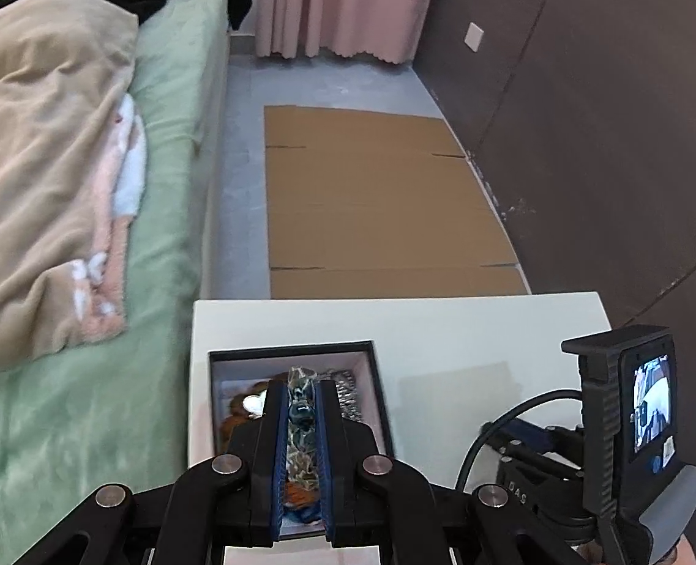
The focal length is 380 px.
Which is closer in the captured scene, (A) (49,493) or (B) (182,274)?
(A) (49,493)

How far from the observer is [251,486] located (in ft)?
0.223

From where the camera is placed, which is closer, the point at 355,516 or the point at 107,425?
the point at 355,516

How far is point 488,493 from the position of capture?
0.066m

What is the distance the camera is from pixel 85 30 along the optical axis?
0.329 metres

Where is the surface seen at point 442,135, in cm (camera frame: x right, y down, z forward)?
(35.5, -53.0, 126.8)

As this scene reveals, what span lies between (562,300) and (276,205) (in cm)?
74.3

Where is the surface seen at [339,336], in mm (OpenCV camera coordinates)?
(-7, 43, 299)

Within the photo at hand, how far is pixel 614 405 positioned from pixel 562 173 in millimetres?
850

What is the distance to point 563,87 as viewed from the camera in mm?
742

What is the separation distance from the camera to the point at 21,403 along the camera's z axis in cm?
20.5

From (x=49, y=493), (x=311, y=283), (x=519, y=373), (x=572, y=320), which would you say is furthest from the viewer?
(x=311, y=283)

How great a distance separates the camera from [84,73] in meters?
0.342

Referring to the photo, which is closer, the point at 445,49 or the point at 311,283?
the point at 311,283

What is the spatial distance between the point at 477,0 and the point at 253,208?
1055 millimetres

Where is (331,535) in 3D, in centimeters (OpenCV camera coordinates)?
(-0.2, 5.1, 6.3)

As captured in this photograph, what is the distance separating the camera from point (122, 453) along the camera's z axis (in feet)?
0.706

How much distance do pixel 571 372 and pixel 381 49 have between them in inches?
59.82

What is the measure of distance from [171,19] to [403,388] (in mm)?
849

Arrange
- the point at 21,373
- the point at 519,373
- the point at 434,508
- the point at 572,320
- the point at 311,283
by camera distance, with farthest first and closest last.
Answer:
the point at 311,283, the point at 572,320, the point at 519,373, the point at 21,373, the point at 434,508

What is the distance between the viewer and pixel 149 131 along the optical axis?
401 mm

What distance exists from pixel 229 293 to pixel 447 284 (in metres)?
0.521

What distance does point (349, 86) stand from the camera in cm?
134.3
